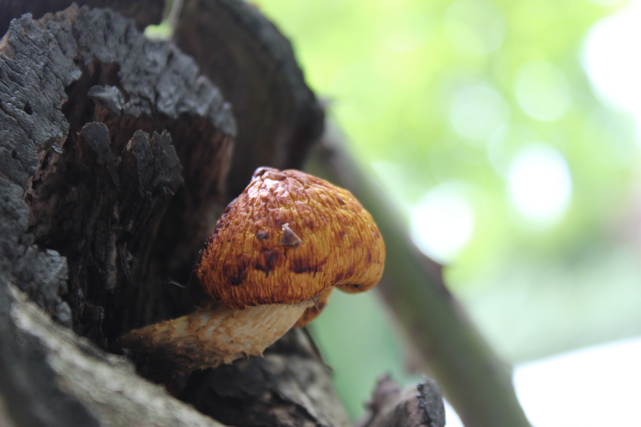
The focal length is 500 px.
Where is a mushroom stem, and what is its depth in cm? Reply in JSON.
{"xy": [211, 336], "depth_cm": 14.6}
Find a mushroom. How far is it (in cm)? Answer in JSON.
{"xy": [266, 271], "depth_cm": 12.9}
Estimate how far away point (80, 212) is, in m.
0.134
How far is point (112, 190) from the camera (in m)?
0.134
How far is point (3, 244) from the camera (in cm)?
11.0
